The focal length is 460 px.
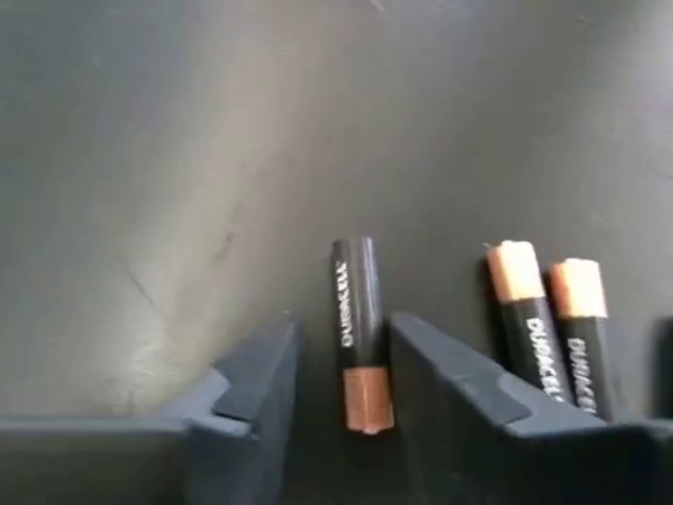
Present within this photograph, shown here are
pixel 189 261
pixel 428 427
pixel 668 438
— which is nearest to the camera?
pixel 668 438

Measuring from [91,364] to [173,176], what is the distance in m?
0.05

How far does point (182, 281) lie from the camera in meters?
0.10

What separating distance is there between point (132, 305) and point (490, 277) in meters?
0.08

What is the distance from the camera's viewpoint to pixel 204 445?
4.0 centimetres

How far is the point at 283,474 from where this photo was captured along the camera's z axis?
97mm

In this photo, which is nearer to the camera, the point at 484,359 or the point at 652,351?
the point at 484,359

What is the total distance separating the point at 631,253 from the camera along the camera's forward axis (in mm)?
114

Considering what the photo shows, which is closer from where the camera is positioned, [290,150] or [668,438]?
[668,438]

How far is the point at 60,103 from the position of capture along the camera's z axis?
112 mm

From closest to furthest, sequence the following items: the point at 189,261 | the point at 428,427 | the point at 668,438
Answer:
the point at 668,438 → the point at 428,427 → the point at 189,261

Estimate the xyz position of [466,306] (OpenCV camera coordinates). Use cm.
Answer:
(3.0, 1.3, 10.8)

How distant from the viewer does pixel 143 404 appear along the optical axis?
0.321 feet

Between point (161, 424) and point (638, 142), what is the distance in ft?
0.43

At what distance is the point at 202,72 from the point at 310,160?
38 millimetres

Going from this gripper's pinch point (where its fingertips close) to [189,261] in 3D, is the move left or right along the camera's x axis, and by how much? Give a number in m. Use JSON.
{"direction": "left", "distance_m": 0.035}

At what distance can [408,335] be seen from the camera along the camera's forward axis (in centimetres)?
9.0

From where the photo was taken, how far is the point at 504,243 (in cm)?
10.9

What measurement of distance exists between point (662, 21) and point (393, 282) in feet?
0.34

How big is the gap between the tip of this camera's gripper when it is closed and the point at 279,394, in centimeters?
3.1

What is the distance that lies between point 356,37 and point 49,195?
0.292ft

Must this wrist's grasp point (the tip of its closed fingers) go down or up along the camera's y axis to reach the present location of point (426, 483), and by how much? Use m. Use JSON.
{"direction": "down", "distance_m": 0.021}

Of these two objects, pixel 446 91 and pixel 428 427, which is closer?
pixel 428 427

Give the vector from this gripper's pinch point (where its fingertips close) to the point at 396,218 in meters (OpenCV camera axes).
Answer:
(0.014, -0.029, 0.002)

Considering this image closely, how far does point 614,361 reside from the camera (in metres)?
0.11

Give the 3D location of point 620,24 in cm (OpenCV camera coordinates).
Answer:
(7.6, -6.1, 12.8)

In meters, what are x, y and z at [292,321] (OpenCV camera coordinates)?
(-0.010, 0.015, 0.096)
